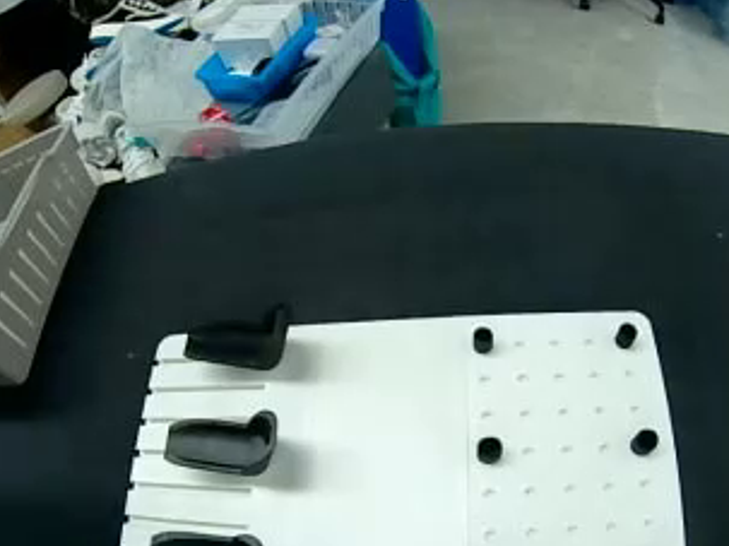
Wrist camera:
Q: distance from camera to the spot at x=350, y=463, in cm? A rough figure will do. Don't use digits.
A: twenty-four centimetres
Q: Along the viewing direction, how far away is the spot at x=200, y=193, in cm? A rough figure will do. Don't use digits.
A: forty-one centimetres
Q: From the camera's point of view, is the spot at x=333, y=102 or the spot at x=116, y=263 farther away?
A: the spot at x=333, y=102
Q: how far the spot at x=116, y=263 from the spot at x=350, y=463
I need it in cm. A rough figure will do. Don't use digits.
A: twenty-six centimetres
